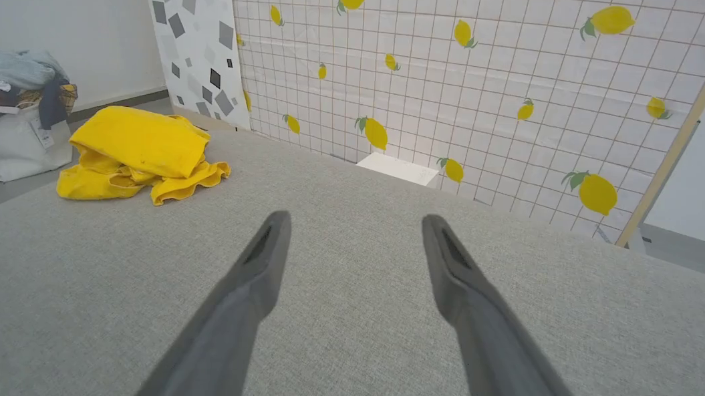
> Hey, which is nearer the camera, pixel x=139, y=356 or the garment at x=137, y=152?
pixel x=139, y=356
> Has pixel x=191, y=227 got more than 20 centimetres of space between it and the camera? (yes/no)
yes
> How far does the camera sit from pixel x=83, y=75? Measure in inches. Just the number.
59.5
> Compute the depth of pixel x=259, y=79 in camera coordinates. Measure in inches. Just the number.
45.8
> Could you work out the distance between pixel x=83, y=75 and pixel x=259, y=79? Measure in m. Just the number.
1.041
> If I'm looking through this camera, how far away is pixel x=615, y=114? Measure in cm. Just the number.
67.2
